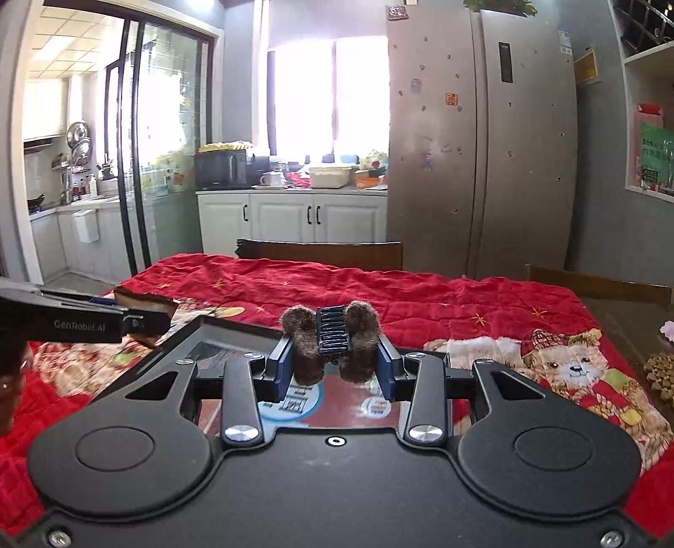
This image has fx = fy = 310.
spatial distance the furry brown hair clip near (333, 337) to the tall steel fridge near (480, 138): 136.0 centimetres
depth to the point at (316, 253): 81.6 centimetres
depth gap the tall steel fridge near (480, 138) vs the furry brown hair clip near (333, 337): 105.2 centimetres
